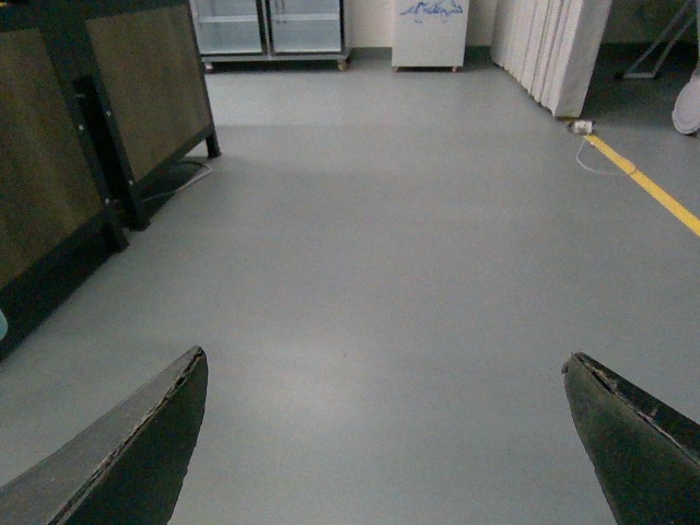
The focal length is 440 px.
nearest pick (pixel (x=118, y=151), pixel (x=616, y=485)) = pixel (x=616, y=485)
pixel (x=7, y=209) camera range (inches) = 36.3
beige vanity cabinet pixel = no beige vanity cabinet visible
